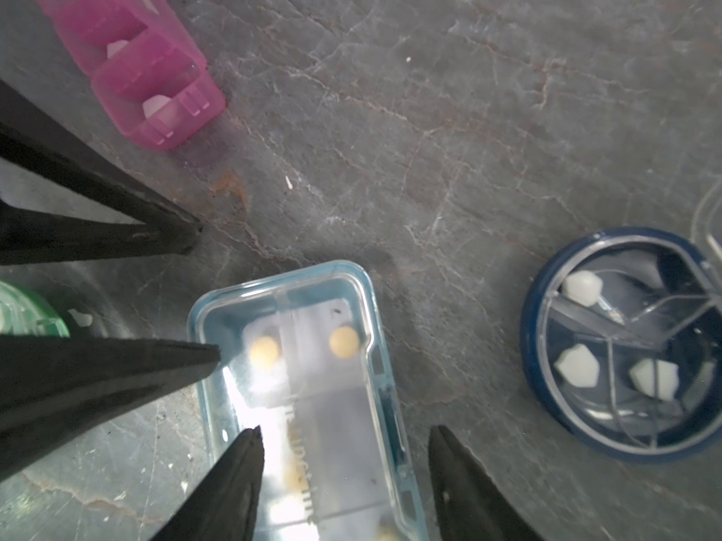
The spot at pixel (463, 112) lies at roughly 131 mm from the camera.
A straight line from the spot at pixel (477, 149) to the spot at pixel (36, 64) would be 203 mm long.
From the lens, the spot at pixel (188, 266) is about 126 mm away.
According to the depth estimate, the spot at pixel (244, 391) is 117 mm from the camera.
